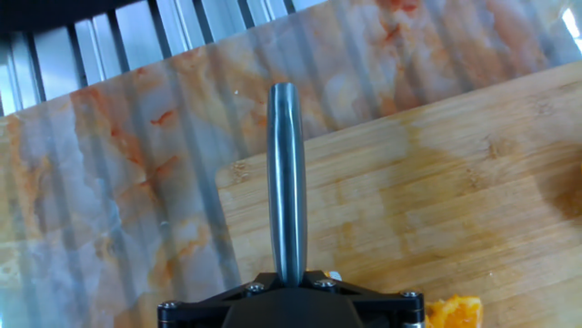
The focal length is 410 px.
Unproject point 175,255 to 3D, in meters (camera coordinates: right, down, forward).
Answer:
(-0.099, 0.071, 0.343)

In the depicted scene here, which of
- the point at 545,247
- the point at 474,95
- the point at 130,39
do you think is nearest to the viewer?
the point at 545,247

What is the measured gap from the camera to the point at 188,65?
37.5cm

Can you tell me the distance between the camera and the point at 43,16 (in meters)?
0.392

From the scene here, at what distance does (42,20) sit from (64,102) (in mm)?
88

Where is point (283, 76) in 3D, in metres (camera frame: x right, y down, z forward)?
(-0.010, -0.084, 0.368)

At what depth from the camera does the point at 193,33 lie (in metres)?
0.383

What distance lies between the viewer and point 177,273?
0.340 m

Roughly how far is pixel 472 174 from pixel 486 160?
0.054ft

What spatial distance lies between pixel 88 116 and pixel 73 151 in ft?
0.113

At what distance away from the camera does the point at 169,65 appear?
1.234 ft

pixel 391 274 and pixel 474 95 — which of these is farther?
pixel 474 95

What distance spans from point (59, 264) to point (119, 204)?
6.9 cm

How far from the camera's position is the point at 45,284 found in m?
0.344

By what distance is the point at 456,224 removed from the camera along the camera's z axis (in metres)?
0.318

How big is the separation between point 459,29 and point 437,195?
0.507 feet

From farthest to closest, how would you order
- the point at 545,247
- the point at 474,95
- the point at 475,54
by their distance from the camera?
the point at 475,54 → the point at 474,95 → the point at 545,247

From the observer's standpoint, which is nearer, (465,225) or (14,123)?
(465,225)

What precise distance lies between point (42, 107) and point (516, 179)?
413mm

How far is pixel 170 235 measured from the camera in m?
0.346

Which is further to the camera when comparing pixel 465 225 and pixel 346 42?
pixel 346 42

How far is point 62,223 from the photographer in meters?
0.353

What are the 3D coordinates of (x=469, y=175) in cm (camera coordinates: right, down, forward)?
(13.8, 0.4, 32.5)
